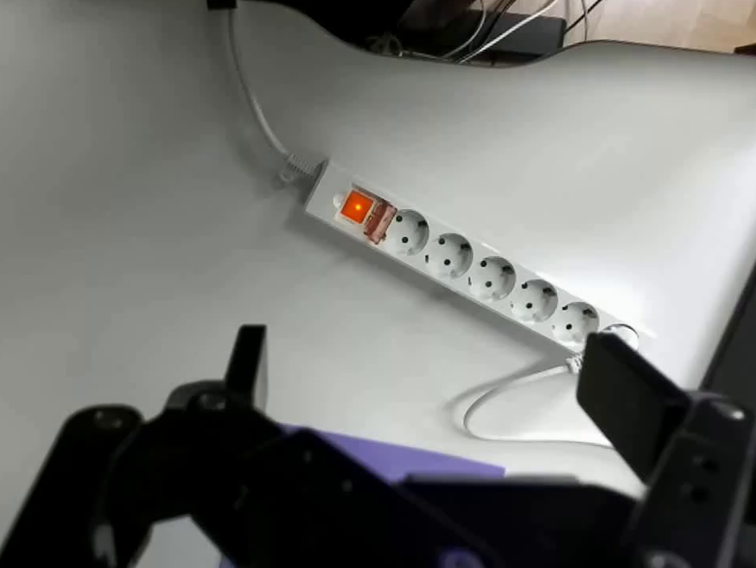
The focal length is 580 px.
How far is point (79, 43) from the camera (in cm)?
47.4
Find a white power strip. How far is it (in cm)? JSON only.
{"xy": [358, 208], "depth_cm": 48.5}
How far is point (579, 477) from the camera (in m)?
0.586
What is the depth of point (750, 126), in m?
0.494
